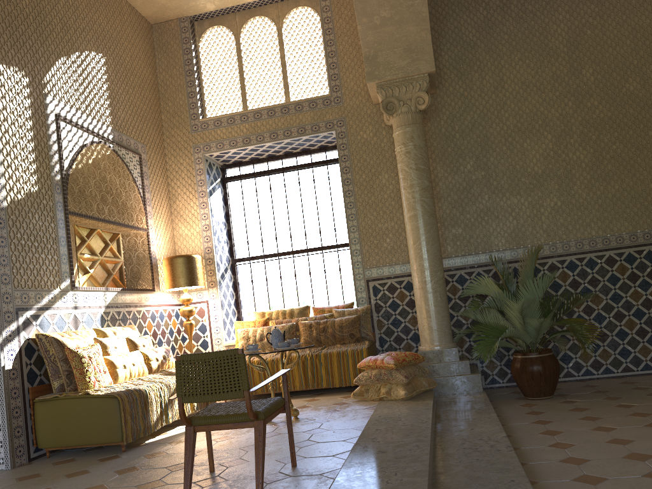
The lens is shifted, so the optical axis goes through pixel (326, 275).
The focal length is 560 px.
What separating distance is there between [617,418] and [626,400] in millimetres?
1150

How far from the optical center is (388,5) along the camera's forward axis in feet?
31.1

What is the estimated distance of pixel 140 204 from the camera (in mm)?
10601

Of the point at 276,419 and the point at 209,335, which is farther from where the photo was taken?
the point at 209,335

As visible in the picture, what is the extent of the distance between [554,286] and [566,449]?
4797 millimetres

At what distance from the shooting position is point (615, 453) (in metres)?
5.79

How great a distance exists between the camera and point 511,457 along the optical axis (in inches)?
214

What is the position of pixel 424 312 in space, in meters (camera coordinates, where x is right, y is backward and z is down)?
(1.72, -9.88, 0.65)

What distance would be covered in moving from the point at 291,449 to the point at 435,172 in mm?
7002

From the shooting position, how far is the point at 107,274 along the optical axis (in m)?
9.81

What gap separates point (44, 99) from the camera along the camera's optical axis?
8.27 metres

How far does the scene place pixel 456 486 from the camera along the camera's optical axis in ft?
15.7

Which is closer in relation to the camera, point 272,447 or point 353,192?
point 272,447

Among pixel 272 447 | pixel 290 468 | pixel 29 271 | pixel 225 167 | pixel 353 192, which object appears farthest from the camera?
pixel 225 167

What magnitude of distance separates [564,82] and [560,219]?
2552 millimetres

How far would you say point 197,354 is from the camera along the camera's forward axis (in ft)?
15.7

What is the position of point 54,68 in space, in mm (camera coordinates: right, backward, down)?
(-4132, -8578, -3158)

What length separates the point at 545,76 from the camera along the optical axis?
10.5 m

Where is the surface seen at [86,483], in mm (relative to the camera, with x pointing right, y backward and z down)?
(-2398, -5653, 2082)

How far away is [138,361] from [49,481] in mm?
2607

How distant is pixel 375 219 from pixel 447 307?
230 centimetres

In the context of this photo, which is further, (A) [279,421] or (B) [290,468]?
(A) [279,421]

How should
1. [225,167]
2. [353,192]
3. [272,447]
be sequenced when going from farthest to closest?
[225,167]
[353,192]
[272,447]
